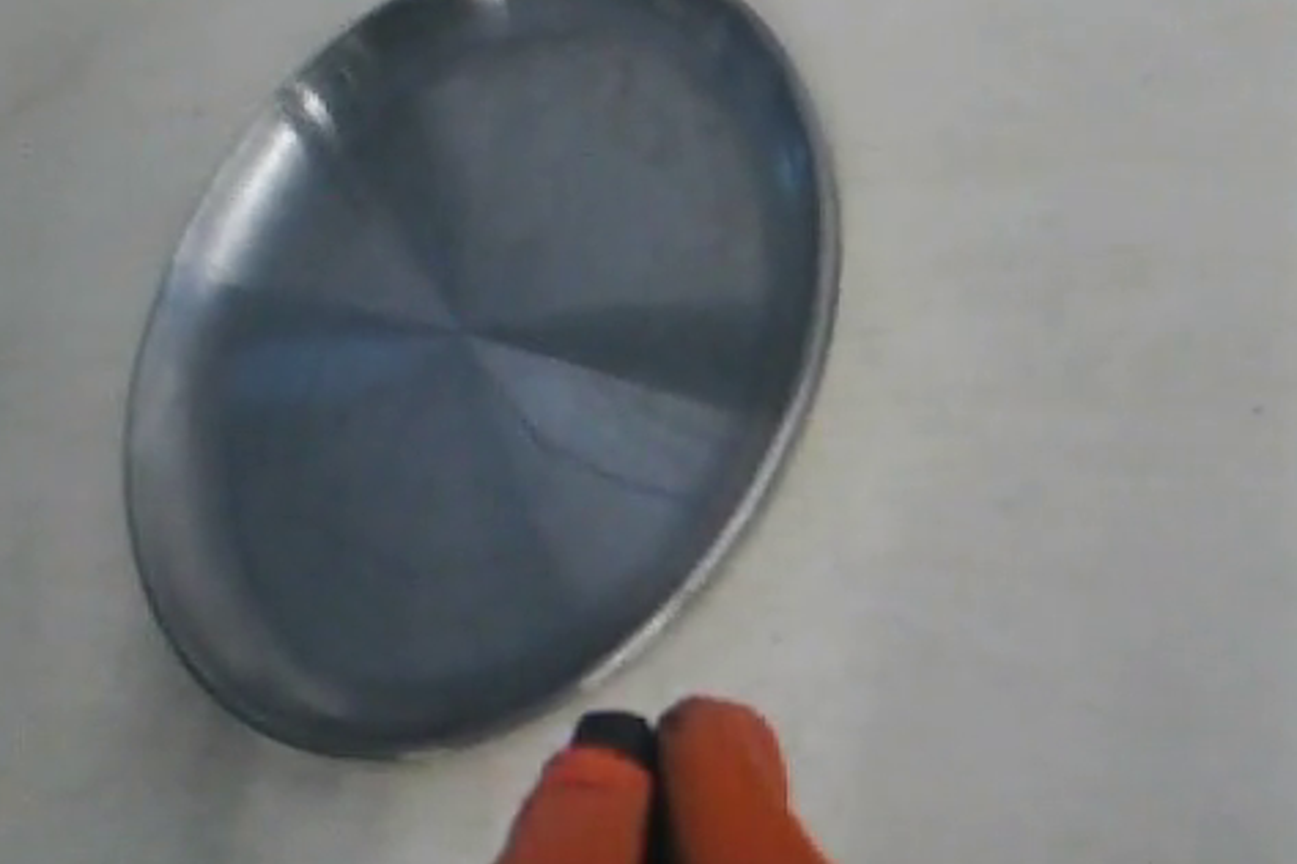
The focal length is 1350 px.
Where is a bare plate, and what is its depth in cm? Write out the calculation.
Pixel: (475, 346)
Edge pixels: (219, 701), (742, 3)
Span in the image = √((742 - 219)² + (701 - 3)²) = 872 px
Real span ≈ 26.5 cm
Depth = focal length × real span / span in the image = 1350 × 26.5 / 872 = 41.0 cm
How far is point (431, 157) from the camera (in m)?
0.47
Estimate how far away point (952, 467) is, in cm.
33.5
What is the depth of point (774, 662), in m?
0.34
